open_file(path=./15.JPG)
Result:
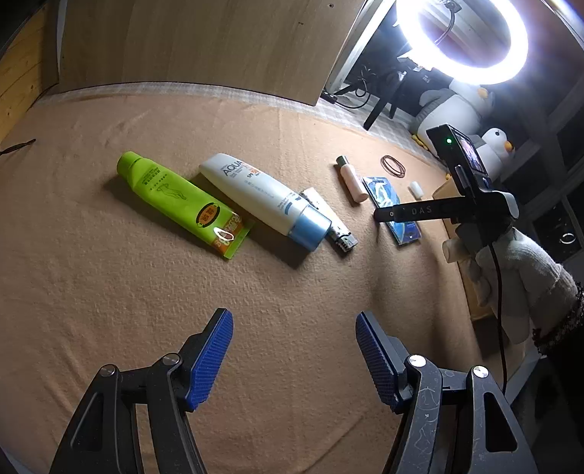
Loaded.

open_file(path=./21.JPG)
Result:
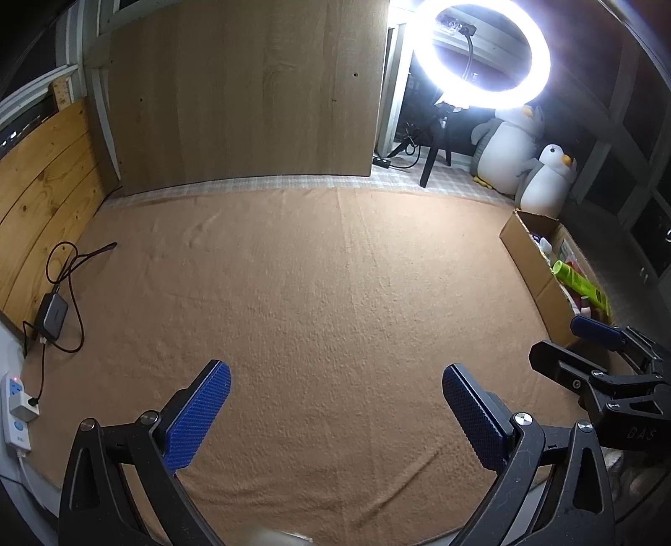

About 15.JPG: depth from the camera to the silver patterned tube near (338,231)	245 mm
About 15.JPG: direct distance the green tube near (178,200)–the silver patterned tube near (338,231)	162 mm
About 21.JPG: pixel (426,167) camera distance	475 mm
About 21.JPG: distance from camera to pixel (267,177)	457 mm
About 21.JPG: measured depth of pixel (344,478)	189 mm
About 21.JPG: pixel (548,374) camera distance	105 mm
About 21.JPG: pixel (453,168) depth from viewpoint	578 mm
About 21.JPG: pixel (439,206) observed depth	449 mm
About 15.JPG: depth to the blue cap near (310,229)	212 mm
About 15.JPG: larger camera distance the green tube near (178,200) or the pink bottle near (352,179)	the pink bottle
